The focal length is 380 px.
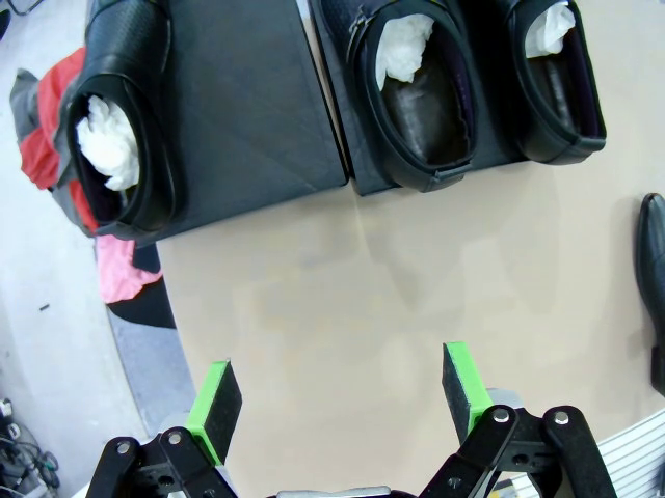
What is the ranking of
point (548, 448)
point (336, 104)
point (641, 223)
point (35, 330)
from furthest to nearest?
point (35, 330), point (641, 223), point (336, 104), point (548, 448)

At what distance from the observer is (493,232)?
37.3 cm

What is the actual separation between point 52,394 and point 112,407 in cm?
46.5

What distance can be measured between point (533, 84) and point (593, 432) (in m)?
0.433

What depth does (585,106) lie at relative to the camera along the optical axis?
0.233m

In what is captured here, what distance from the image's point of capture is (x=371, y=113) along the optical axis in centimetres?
23.7

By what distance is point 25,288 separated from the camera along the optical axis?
1471 millimetres

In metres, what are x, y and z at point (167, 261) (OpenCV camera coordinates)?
(-0.192, 0.007, 0.405)

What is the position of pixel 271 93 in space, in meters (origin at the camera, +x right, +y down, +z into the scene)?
(-0.055, -0.140, 0.303)

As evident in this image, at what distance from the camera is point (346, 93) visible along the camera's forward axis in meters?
0.297

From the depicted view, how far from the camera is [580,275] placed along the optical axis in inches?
14.41

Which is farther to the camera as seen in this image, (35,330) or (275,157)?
(35,330)

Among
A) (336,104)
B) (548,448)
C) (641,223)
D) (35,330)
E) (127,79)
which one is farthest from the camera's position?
(35,330)

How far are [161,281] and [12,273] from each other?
141.5 centimetres

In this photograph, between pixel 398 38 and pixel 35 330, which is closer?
pixel 398 38

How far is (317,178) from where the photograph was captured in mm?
320

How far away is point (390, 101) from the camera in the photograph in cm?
26.7

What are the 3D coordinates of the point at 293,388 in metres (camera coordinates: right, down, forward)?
(-0.046, 0.148, 0.400)

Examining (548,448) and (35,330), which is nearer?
(548,448)

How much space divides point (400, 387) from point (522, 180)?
0.262m

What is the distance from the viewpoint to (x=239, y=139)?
1.032 feet

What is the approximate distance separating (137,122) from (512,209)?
36.2 cm

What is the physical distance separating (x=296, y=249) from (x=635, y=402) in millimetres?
492
